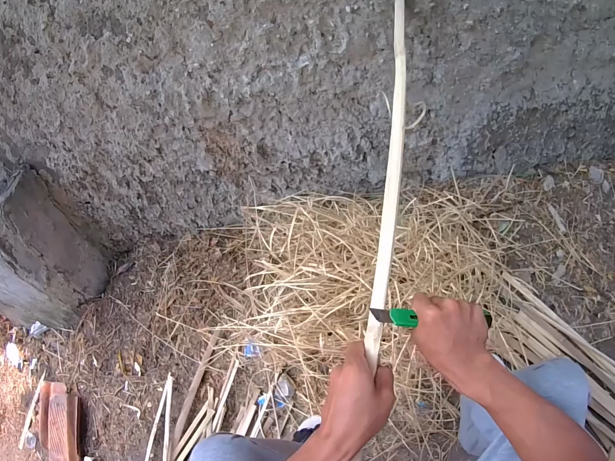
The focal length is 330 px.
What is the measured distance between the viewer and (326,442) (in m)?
0.283

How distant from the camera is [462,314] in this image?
32.8 centimetres

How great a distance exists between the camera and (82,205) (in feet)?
3.116

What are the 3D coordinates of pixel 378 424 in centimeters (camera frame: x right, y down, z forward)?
(6.9, 19.8, 28.8)

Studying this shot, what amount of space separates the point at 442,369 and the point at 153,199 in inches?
38.94

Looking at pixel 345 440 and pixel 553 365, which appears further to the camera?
pixel 553 365

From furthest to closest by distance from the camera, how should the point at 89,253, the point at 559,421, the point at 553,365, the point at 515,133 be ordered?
the point at 89,253 > the point at 515,133 > the point at 553,365 > the point at 559,421

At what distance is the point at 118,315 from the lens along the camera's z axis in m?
1.005

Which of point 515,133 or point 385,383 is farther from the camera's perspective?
point 515,133

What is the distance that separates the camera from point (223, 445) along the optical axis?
355mm

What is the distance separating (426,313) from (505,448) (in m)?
0.245

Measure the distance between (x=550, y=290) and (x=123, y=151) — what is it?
1363mm

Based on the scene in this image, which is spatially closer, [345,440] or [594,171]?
[345,440]

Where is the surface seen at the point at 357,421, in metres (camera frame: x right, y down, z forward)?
(0.047, 0.190, 0.285)

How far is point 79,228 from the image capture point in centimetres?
102.7

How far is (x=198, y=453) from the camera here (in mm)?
352

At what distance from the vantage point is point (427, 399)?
2.294 ft

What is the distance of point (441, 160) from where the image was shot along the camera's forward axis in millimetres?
997

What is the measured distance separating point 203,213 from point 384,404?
0.923 metres

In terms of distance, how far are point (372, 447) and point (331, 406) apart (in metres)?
0.531

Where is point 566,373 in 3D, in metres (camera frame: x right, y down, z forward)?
(0.339, 0.186, 0.303)

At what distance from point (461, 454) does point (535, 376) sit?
0.483 m

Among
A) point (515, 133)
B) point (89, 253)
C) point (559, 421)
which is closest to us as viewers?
point (559, 421)
